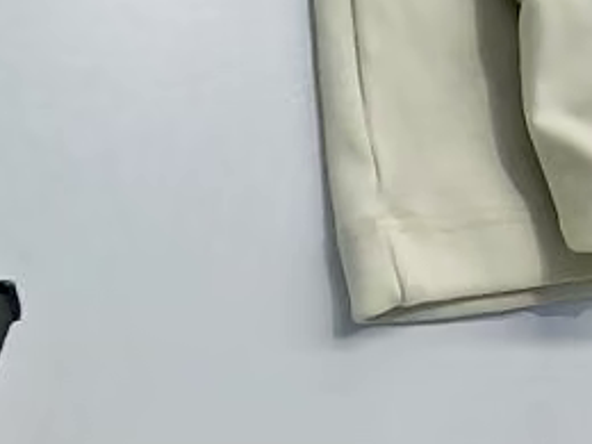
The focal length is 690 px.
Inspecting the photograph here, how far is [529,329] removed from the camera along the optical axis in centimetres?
17.8

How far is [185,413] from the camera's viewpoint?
0.152 m

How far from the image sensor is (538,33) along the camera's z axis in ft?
0.571

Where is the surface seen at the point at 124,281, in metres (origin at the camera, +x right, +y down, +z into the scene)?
(-0.037, 0.013, 0.152)

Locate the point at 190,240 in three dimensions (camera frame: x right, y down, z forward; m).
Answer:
(-0.023, 0.004, 0.157)

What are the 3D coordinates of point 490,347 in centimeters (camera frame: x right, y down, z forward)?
(5.0, 3.2, 17.4)

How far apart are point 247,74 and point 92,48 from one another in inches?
1.34

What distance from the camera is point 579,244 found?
0.570 ft

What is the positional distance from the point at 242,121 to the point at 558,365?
0.104 m

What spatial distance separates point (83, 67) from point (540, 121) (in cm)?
10.9

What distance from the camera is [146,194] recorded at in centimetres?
15.6

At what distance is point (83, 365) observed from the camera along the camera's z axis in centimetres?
14.7

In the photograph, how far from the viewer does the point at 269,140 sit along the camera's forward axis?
6.52 inches

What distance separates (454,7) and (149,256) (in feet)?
0.322

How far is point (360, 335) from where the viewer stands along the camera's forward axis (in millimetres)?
165

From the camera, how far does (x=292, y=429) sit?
157 mm

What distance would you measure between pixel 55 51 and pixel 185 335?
0.219 ft

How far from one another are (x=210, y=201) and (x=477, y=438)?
0.088m
